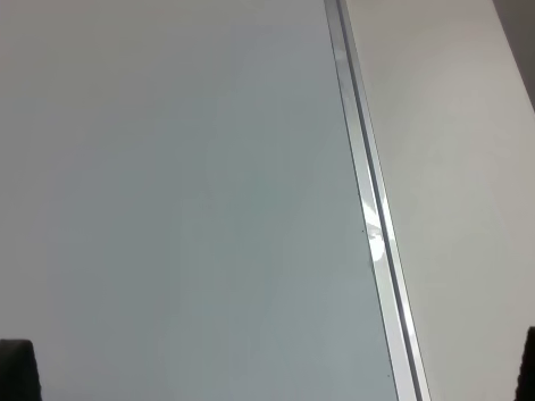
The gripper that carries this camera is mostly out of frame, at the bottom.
Prompt: Would the hand remain short of the whiteboard at [130, 180] following a 20 cm forward move along its axis? Reply YES or NO.
Response: YES

Prompt: Do we move right or left to line up with the whiteboard at [130, 180]?
Response: With respect to the fingers, the whiteboard at [130, 180] is located on the left.

